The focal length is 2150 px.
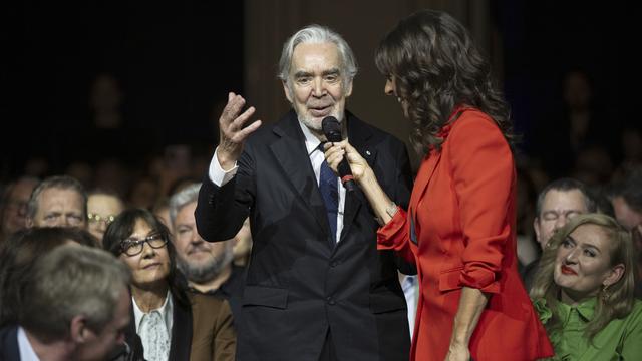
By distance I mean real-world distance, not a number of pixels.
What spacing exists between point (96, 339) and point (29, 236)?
90.8 inches

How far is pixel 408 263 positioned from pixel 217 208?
610 mm

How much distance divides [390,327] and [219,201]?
69 centimetres

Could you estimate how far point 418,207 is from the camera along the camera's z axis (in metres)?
6.11

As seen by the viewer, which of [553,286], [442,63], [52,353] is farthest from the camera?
[553,286]

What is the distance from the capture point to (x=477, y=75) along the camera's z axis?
20.0 feet

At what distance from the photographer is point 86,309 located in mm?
4994

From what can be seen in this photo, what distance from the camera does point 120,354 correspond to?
230 inches

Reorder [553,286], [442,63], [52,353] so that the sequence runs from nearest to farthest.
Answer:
1. [52,353]
2. [442,63]
3. [553,286]

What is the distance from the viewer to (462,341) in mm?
5756

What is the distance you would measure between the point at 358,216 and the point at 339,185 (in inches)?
5.2

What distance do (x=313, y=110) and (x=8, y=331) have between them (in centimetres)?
142

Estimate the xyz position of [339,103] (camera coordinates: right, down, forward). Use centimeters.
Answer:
(6, -24, 680)

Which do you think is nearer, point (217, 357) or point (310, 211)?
point (310, 211)

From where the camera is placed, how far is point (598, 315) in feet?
26.4

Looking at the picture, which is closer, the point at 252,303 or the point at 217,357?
the point at 252,303

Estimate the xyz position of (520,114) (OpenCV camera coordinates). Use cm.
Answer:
(161, -53, 1740)

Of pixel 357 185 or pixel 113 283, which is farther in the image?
pixel 357 185

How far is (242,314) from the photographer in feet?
22.3

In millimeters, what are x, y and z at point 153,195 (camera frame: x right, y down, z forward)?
(-1056, 92, 13609)

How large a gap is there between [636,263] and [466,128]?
266 cm

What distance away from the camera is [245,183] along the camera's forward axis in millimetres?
6734

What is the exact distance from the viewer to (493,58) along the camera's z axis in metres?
12.2
